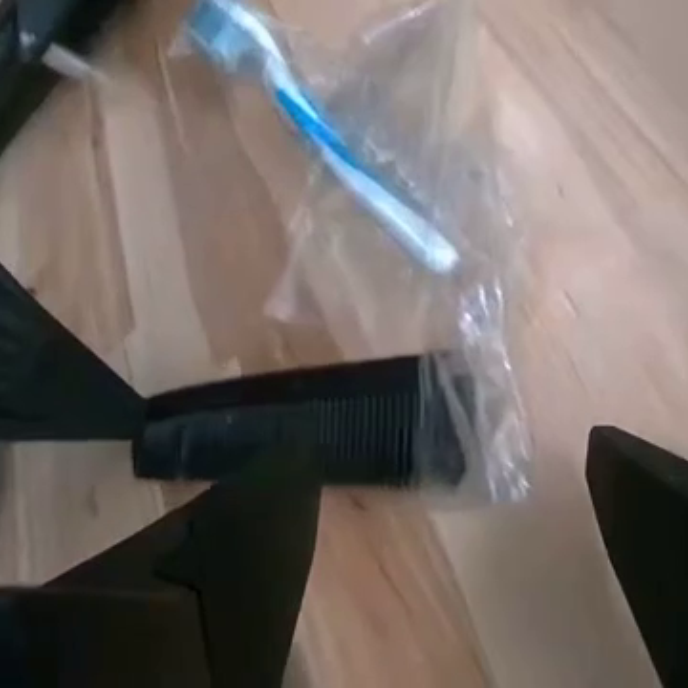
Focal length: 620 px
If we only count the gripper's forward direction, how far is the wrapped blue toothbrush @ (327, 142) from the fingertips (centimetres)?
9.4 cm

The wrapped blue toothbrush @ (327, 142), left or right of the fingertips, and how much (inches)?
left 1.3 in

